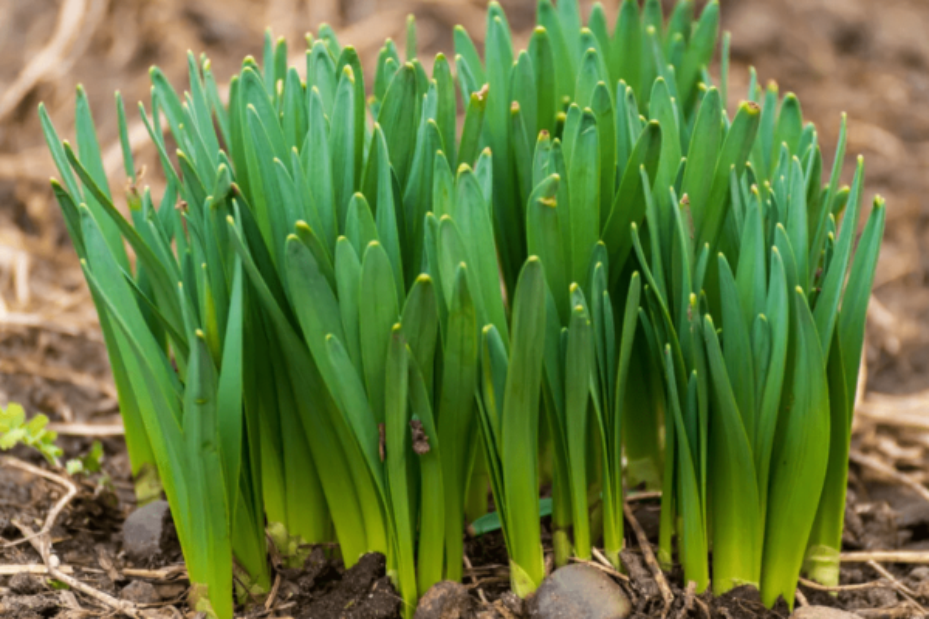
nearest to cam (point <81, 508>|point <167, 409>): point <167, 409>
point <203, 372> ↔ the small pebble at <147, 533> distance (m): 0.106
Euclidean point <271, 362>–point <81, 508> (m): 0.115
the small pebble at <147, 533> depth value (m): 0.523
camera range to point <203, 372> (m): 0.441
